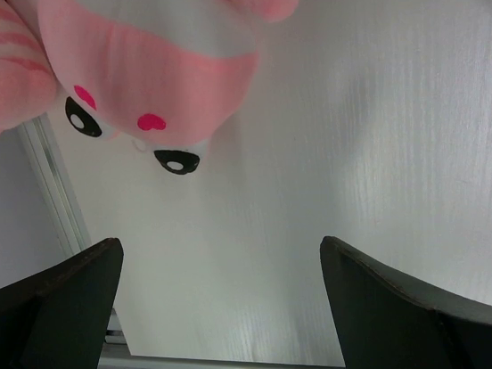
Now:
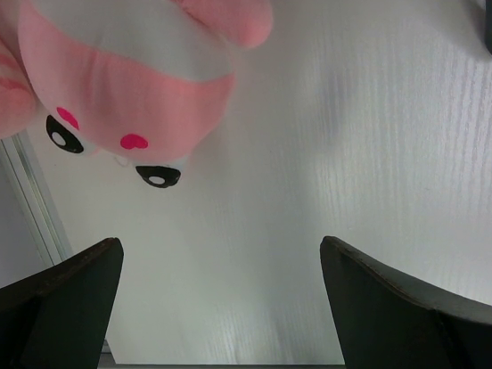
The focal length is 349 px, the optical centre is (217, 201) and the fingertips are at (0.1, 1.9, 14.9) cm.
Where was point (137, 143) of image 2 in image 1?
[155, 123]
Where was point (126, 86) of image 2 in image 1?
[143, 60]
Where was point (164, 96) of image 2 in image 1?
[183, 72]
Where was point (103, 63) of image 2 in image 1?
[120, 36]
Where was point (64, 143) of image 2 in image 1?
[83, 125]
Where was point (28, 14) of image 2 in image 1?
out of view
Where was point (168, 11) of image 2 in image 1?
out of view
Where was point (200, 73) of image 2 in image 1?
[222, 49]
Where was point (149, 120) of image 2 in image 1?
[167, 98]
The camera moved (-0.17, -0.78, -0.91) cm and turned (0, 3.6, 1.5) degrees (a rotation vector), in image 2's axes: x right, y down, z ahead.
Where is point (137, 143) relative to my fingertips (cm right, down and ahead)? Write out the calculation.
Match in image 1: (155, 123)
Lens distortion: small
With the camera's turn undone = (155, 123) rotated by (0, -3.6, -1.5) degrees = (130, 124)
Shift in y = 124 - 143 = -19 px
Pixels from centre = 124 - 201 = -77 px
Depth = (focal length × move down - pixels from centre × move ahead) / shift = (349 × (-0.78) - (-77) × (-0.91)) / (-19) = (-272.22 - 70.07) / (-19) = -342.29 / (-19) = 18.0 cm
Right of the camera = (x - centre x) × depth / focal length = (137 - 217) × 18.0 / 349 = -4.1 cm
Down from the camera = (y - centre y) × depth / focal length = (143 - 201) × 18.0 / 349 = -3.0 cm
From the fingertips = (right, down, depth) - fingertips = (-4.1, -3.0, 18.0) - (0.1, 1.9, 14.9) = (-4.2, -4.9, 3.1) cm
If I closed now, would that point be between the fingertips? no
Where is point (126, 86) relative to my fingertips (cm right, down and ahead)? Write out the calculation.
Match in image 1: (143, 60)
Lens distortion: small
With the camera's turn undone = (143, 60) rotated by (0, -3.6, -1.5) degrees = (116, 60)
Shift in y = 60 - 86 = -26 px
Pixels from centre = 60 - 201 = -141 px
Depth = (focal length × move down - pixels from centre × move ahead) / shift = (349 × (-0.78) - (-141) × (-0.91)) / (-26) = (-272.22 - 128.31) / (-26) = -400.53 / (-26) = 15.4 cm
Right of the camera = (x - centre x) × depth / focal length = (126 - 217) × 15.4 / 349 = -4.0 cm
Down from the camera = (y - centre y) × depth / focal length = (86 - 201) × 15.4 / 349 = -5.1 cm
From the fingertips = (right, down, depth) - fingertips = (-4.0, -5.1, 15.4) - (0.1, 1.9, 14.9) = (-4.1, -7.0, 0.5) cm
If I closed now, would that point be between the fingertips? no
